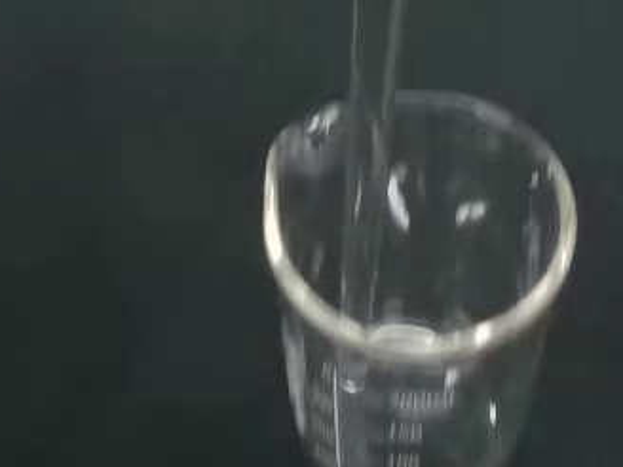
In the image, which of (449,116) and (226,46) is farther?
(226,46)

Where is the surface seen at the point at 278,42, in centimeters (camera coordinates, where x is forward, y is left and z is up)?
(42.0, 1.2, 6.9)

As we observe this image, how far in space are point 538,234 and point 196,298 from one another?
13.0 cm

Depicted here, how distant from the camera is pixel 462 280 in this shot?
315 mm

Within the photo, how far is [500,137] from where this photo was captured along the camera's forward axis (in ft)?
0.88

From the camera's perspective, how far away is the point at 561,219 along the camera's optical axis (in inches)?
9.79

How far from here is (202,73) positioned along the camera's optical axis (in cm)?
41.3

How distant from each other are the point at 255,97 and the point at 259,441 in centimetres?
13.0

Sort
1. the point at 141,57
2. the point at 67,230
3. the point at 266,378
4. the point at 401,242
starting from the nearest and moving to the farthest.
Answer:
the point at 401,242
the point at 266,378
the point at 67,230
the point at 141,57

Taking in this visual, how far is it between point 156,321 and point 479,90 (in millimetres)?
140

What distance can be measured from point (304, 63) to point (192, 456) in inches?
6.06

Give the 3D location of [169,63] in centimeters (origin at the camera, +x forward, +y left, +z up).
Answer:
(41.6, 5.1, 6.1)

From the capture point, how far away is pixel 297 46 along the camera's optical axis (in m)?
0.42

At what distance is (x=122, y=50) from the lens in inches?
16.54

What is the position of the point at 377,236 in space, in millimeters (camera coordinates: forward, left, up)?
(309, -17, -1)

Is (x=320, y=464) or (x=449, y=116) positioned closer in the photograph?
(x=449, y=116)

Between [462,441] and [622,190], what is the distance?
130mm

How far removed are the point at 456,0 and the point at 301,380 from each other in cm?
19.8

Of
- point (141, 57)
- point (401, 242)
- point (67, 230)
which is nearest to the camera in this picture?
point (401, 242)

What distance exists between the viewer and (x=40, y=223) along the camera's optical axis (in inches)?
14.86

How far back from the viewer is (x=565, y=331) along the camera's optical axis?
0.35 meters

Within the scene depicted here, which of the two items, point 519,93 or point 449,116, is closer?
point 449,116

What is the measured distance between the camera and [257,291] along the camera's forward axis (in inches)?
14.20
